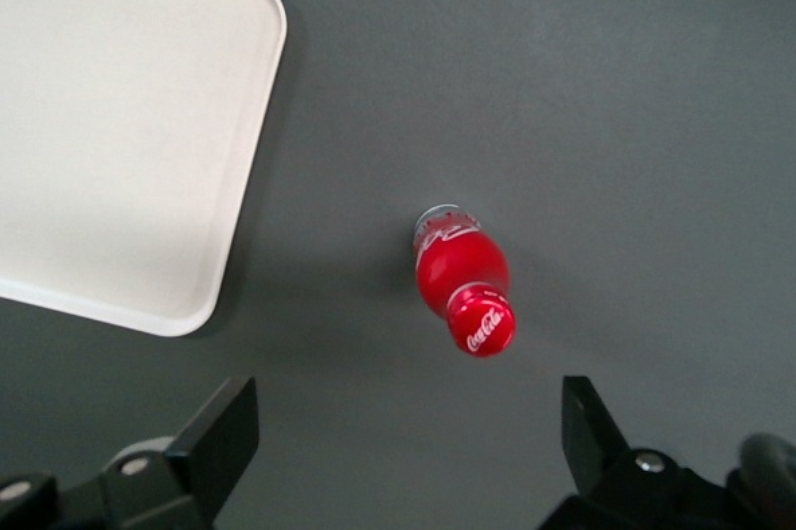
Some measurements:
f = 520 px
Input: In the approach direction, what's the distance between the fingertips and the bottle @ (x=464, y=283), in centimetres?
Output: 7.5 cm.
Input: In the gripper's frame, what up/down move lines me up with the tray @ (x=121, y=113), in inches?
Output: Up: 3.6 in.
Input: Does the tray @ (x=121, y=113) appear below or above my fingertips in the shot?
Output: Above.
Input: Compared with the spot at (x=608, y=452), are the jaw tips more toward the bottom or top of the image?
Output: Top.
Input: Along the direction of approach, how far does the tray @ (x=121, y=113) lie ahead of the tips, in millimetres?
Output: 212 mm.
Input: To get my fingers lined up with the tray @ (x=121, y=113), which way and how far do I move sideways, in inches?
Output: Left: 8.2 in.
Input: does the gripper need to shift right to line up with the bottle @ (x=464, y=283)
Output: Yes.
